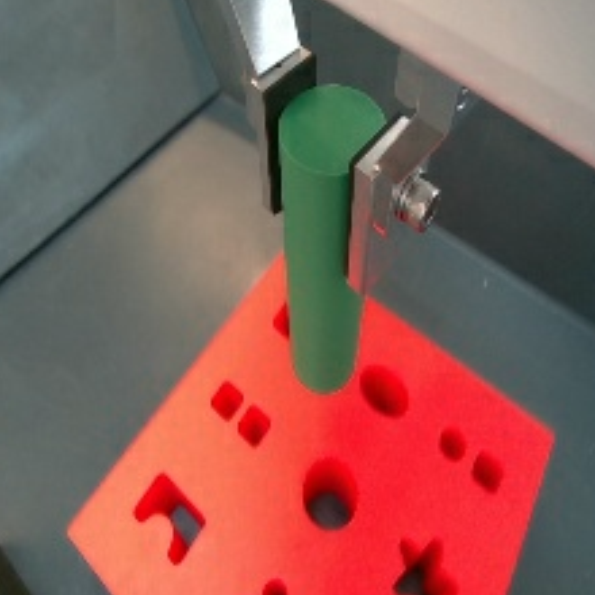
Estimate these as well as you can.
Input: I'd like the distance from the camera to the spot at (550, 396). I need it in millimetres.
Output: It's roughly 351 mm from the lens.
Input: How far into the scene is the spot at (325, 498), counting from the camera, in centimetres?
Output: It's 30.9 cm away.
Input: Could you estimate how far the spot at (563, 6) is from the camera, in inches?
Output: Looks like 2.4 in.
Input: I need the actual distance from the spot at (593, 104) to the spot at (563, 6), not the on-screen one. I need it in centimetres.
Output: Roughly 1.1 cm.
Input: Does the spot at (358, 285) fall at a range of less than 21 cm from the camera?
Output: Yes
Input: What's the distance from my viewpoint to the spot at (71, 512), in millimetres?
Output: Approximately 309 mm.
